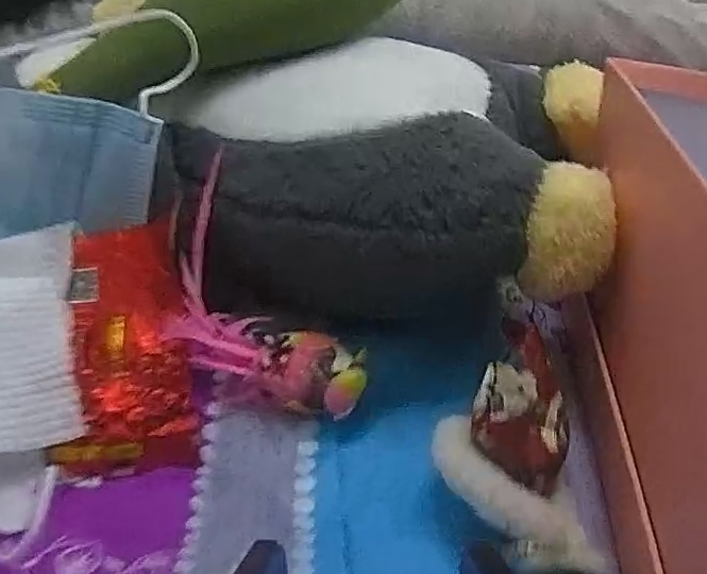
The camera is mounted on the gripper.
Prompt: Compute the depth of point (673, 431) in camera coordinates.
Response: Maybe 20.4 centimeters.

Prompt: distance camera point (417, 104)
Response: Somewhere near 29.5 centimeters.

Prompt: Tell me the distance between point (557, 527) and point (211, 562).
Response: Around 10.5 centimeters.

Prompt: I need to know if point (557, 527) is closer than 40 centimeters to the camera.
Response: Yes

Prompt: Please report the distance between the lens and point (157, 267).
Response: Depth: 30.2 centimeters.

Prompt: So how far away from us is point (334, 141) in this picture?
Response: It's roughly 27.8 centimeters from the lens.

